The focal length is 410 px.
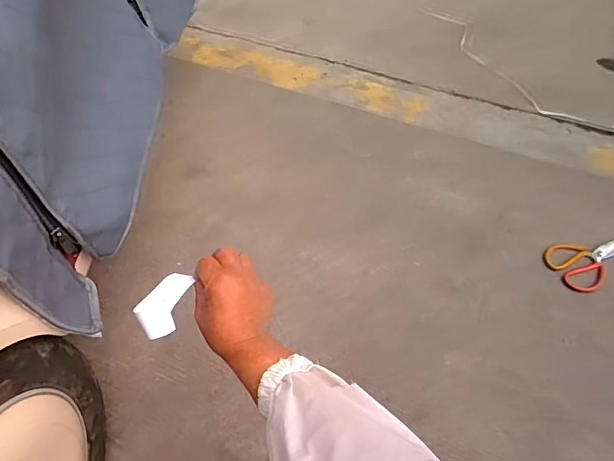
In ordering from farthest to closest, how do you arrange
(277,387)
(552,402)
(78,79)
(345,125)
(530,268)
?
(345,125)
(530,268)
(552,402)
(78,79)
(277,387)

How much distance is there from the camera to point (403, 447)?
29.6cm

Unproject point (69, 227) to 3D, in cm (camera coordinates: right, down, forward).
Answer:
(-28.4, -0.4, 49.7)

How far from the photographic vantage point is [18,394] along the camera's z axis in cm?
43.8

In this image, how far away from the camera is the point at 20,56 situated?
1.402 ft

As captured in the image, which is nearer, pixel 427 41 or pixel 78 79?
pixel 78 79

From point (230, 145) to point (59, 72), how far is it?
0.54m

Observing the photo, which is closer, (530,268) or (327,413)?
(327,413)

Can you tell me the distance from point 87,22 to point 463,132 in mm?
890

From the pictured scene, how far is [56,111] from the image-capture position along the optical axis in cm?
51.6

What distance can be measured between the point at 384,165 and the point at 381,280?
0.31 m

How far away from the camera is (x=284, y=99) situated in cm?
117.2

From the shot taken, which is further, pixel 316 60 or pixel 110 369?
pixel 316 60

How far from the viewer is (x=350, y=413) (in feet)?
1.07

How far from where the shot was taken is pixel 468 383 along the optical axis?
69.6cm

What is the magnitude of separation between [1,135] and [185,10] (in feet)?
2.58

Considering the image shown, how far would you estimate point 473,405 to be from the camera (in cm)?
68.0

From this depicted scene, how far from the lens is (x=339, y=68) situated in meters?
1.26

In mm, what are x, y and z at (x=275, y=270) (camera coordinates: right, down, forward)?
(-65, 82, 839)

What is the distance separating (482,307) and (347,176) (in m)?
0.42

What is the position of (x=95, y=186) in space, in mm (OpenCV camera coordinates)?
(-287, -60, 562)

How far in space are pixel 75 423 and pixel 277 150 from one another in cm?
72.5

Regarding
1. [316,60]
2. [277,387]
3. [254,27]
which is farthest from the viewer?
[254,27]
